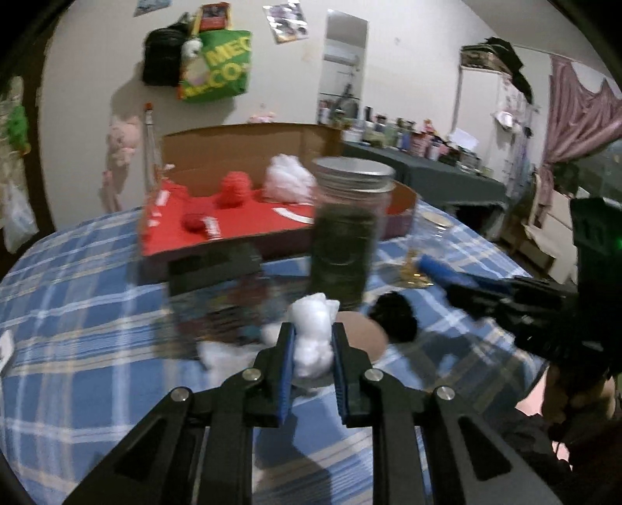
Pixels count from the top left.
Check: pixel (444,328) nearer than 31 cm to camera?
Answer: Yes.
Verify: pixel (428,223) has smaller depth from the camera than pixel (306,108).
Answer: Yes.
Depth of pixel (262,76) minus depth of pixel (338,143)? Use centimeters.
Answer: Approximately 48.6 cm.
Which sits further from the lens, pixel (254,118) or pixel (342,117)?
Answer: Pixel (342,117).
